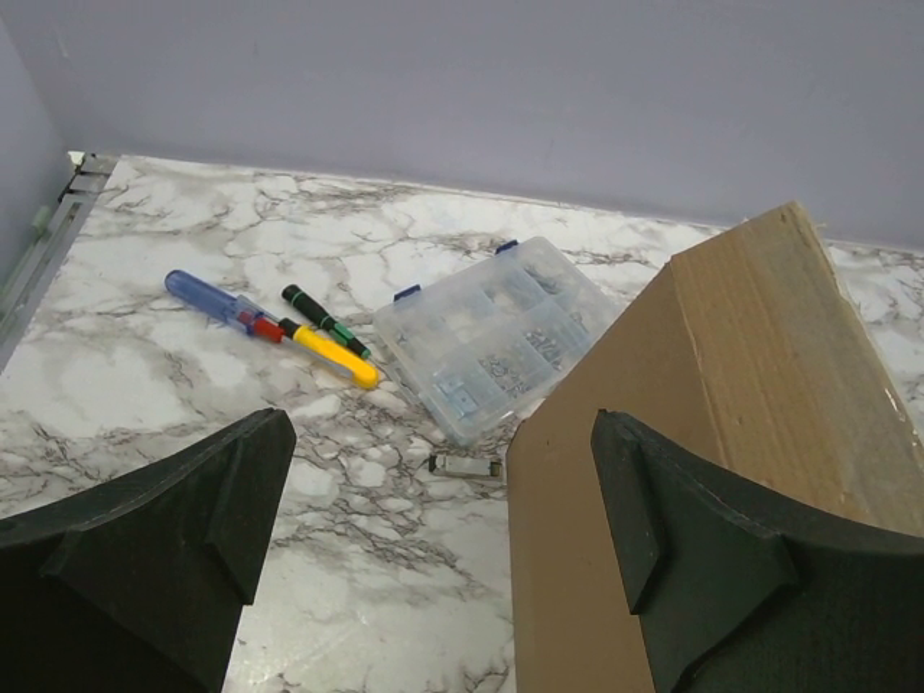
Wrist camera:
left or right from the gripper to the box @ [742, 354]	right
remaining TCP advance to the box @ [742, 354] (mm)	66
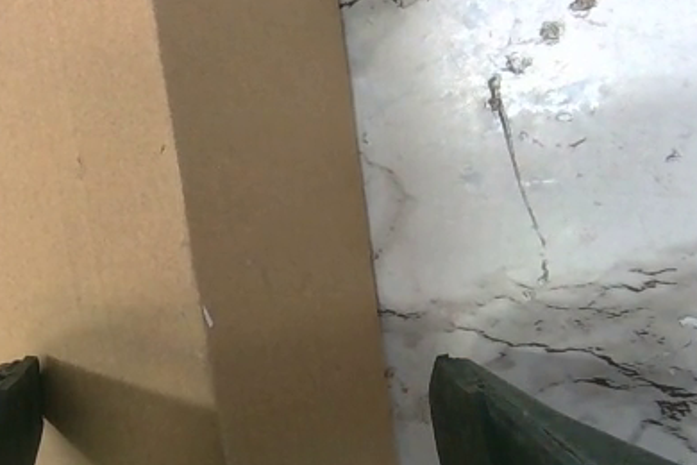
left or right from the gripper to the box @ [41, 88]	left
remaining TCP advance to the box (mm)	33
